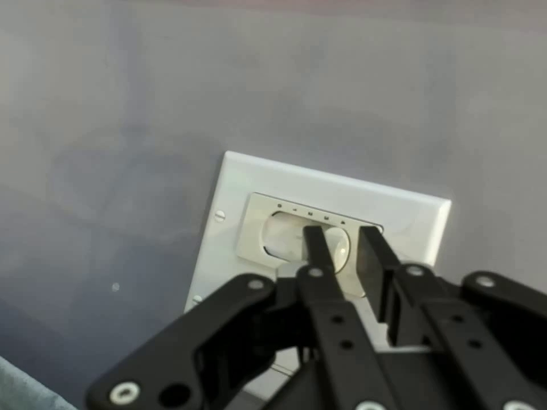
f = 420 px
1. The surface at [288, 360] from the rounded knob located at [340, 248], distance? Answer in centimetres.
6.0 cm
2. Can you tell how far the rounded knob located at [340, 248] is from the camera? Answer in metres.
0.193 m
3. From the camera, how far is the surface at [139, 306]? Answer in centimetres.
24.6 cm
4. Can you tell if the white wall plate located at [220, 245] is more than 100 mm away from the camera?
yes
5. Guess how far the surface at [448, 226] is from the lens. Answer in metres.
0.184 m
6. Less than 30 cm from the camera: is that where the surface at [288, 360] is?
yes
